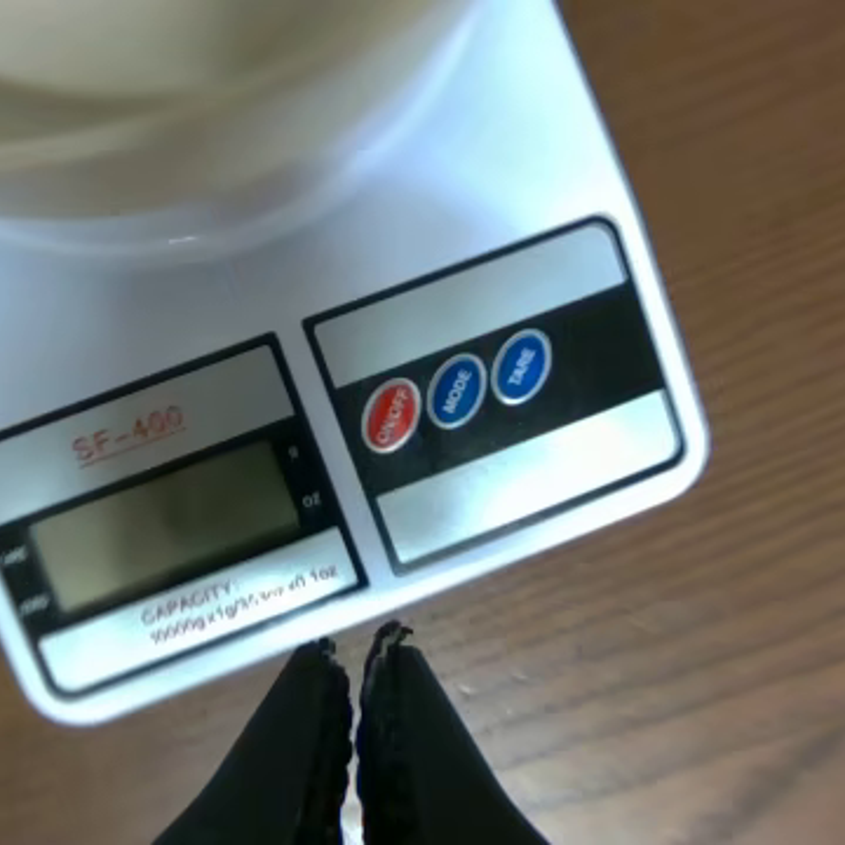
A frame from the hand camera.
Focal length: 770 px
The estimate for the length of the display at (198, 517) is 0.050 m.
The real-world width of the display at (198, 517) is close to 0.021 m.
